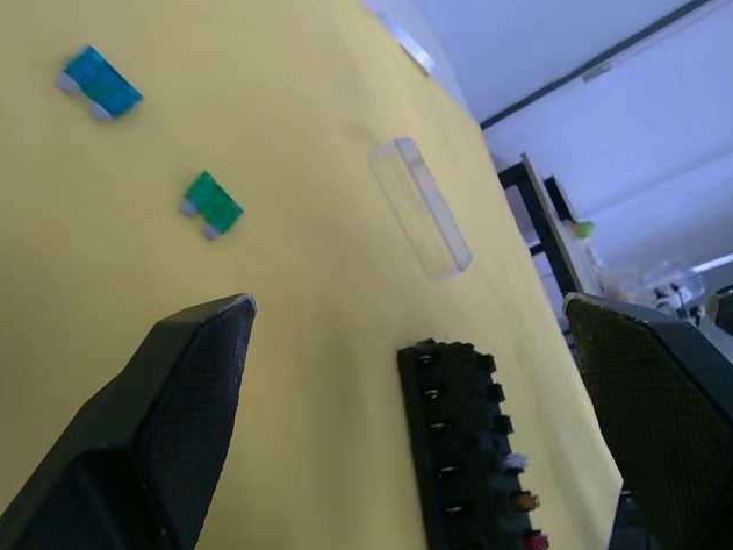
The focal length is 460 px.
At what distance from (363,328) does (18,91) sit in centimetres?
13.7

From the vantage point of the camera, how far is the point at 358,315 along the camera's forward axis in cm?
19.7

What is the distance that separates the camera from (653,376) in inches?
2.71

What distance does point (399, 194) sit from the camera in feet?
0.96

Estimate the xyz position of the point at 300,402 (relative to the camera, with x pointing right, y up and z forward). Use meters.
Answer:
(-0.022, -0.041, 0.148)

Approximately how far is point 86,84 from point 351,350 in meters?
0.12

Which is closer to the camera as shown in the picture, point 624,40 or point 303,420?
point 303,420

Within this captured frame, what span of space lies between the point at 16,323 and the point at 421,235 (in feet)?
0.76

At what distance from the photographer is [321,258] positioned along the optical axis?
19.3 centimetres

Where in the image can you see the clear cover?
(418, 207)

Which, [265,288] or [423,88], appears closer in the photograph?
[265,288]

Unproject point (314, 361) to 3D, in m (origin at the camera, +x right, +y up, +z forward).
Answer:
(-0.019, -0.030, 0.162)

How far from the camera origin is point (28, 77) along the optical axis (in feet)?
0.38

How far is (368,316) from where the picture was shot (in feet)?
0.67

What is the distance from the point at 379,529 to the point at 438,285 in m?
0.16

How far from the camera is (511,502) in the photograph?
17.6cm

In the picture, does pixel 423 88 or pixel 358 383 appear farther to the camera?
pixel 423 88

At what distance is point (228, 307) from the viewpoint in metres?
0.08
